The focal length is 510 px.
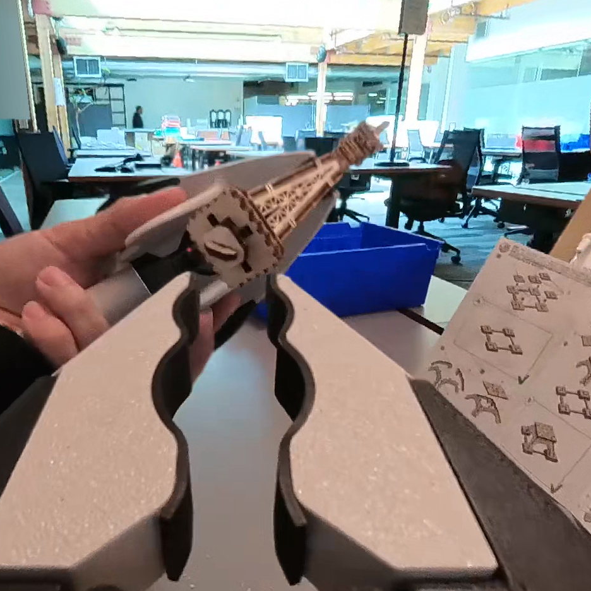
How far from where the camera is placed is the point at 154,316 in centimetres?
10.8

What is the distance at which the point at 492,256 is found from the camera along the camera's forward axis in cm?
49.6

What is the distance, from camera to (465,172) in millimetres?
4095

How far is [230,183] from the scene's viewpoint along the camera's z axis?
0.707ft

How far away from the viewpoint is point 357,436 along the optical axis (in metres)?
0.08

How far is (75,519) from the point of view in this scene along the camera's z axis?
6.4 centimetres

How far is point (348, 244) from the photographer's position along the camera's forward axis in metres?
0.97

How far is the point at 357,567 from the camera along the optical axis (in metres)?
0.07
